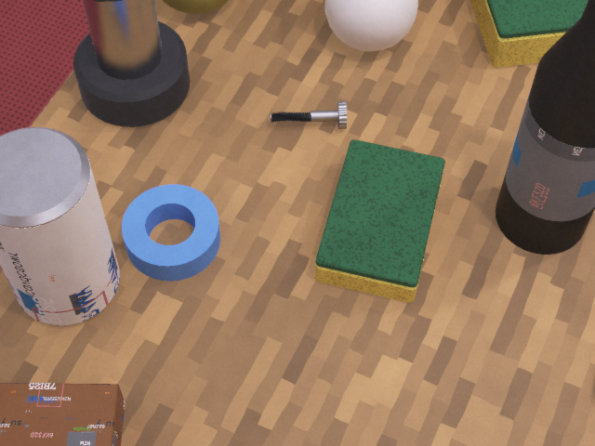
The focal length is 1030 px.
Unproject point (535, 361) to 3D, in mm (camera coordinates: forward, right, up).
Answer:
(627, 144, -85)

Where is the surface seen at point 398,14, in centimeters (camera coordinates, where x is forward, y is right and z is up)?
(71.6, 7.0, 14.5)

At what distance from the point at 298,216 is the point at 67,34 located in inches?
45.10

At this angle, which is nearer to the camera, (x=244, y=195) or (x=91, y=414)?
(x=91, y=414)

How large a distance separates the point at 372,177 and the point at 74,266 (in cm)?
20.1

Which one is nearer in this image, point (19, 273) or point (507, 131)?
point (19, 273)

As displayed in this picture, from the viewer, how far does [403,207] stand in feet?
2.150

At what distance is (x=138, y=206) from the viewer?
0.664m

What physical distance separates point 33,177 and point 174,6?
0.827 ft

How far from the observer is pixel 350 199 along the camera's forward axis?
0.659 meters

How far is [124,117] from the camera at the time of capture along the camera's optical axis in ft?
2.326

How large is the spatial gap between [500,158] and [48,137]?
0.312 metres

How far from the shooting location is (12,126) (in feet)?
5.289

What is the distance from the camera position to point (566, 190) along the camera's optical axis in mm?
606

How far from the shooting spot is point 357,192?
0.661 m

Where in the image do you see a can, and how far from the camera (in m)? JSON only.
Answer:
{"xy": [54, 229], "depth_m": 0.547}

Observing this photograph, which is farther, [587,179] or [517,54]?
[517,54]

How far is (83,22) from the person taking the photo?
5.681ft

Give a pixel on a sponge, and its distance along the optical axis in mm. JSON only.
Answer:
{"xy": [379, 221], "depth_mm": 650}
